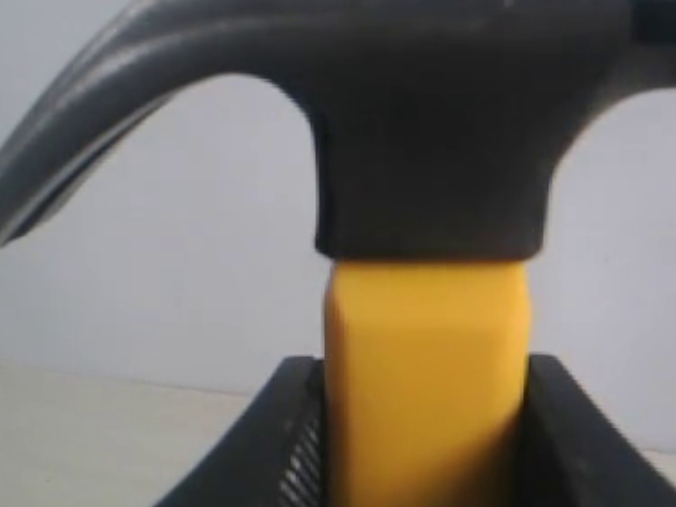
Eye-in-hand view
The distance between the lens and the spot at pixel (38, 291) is 78.8 cm.
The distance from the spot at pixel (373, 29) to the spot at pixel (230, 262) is 56.2 cm.
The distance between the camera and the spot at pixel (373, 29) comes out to 8.5 cm.
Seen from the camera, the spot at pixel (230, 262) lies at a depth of 64.1 cm.
